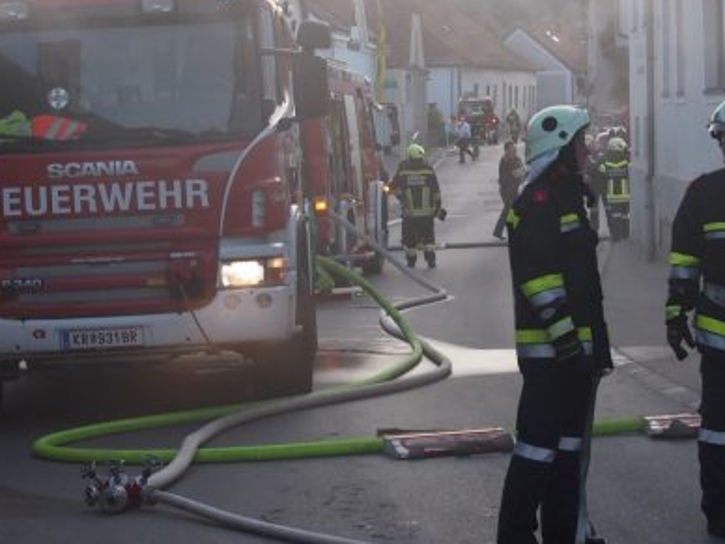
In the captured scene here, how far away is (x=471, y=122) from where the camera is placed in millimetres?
75879

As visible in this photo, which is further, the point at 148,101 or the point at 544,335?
the point at 148,101

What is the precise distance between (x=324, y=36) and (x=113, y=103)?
4.67 feet

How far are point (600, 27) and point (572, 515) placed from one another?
62293 mm

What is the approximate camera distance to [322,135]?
21.0 m

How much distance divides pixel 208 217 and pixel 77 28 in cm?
149

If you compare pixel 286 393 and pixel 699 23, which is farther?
pixel 699 23

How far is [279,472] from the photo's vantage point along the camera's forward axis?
9690mm

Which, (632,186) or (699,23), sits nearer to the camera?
(699,23)

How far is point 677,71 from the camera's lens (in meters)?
26.6

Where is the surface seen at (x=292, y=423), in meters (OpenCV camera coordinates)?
(-0.43, 0.93, 11.42)

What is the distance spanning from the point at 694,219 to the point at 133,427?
4411 millimetres

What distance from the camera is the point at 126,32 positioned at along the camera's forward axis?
38.2ft

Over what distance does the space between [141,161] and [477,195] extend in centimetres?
3826

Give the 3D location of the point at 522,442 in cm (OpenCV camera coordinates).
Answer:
(63, 67, 731)

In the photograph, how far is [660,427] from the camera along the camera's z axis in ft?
34.1

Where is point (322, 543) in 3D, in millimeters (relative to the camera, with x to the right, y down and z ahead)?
(-162, 1094, 7531)

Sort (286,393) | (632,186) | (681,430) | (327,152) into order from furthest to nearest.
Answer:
(632,186), (327,152), (286,393), (681,430)

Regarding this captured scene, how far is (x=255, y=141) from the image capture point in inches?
449

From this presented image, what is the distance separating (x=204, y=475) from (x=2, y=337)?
2.35m

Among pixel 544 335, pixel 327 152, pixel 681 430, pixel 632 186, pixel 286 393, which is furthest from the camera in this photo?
pixel 632 186

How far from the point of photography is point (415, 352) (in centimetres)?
1425

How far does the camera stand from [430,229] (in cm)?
2598
